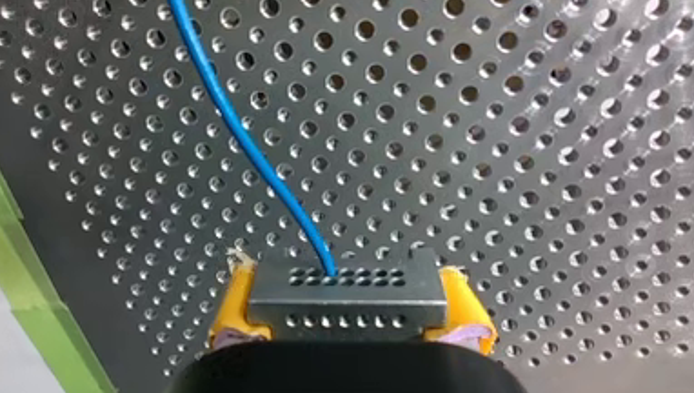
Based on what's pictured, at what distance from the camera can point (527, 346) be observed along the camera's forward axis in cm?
32.2

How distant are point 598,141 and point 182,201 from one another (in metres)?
0.218

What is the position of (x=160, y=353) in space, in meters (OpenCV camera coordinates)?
(-0.126, 0.107, 0.369)

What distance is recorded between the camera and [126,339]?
1.205ft

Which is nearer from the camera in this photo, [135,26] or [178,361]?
[135,26]

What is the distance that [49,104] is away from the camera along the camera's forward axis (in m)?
0.290

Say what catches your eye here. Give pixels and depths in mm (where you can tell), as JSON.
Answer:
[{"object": "grey perforated metal connector", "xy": [344, 284]}, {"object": "perforated metal table", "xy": [544, 153], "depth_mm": 266}]

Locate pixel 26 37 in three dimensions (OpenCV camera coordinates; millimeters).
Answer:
(-161, -80, 274)

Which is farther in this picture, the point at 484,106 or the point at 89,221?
the point at 89,221

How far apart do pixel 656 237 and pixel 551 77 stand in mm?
102

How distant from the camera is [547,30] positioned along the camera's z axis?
243 millimetres

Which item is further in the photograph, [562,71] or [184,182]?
[184,182]

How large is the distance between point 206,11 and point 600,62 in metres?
0.180

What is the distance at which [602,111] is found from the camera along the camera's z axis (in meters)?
0.254

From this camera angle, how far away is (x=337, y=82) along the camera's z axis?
268 mm

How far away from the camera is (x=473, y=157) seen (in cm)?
27.2

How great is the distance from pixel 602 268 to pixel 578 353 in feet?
0.194

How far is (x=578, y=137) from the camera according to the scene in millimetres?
260
